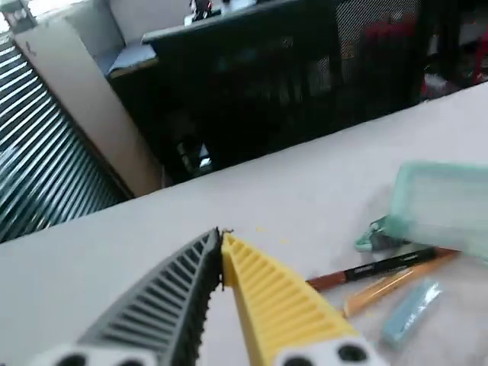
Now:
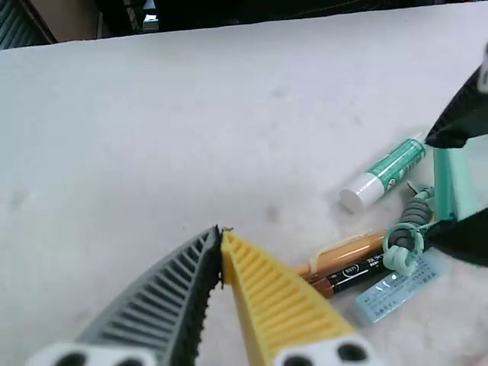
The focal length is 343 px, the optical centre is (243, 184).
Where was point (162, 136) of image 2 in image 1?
hidden
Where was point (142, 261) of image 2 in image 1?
[232, 332]
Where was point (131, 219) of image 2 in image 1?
[219, 304]
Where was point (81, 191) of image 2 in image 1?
hidden
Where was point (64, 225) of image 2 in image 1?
hidden
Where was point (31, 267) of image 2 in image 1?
hidden
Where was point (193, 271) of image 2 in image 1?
on the gripper
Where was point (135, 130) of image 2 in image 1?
hidden
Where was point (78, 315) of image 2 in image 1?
out of view
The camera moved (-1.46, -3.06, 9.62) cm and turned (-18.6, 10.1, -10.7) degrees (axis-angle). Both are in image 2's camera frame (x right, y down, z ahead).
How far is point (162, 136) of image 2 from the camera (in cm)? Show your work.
In image 1: hidden, so can't triangulate
Estimated depth ≈ 28.8 cm
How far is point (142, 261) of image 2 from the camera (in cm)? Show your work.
In image 1: (232, 332)
Lens distortion: small
With the camera's turn undone = (232, 332) rotated by (18.6, -10.1, 10.7) degrees = (158, 205)
Parallax in y = 205 − 261 = -56 px
Pixels from centre = 205 − 184 = 21 px
Depth = (focal length × move down − pixels from centre × move ahead) / parallax = (343 × (-3.06) − 21 × 9.62) / (-56) = (-1049.58 − 202.02) / (-56) = -1251.6 / (-56) = 22.3 cm
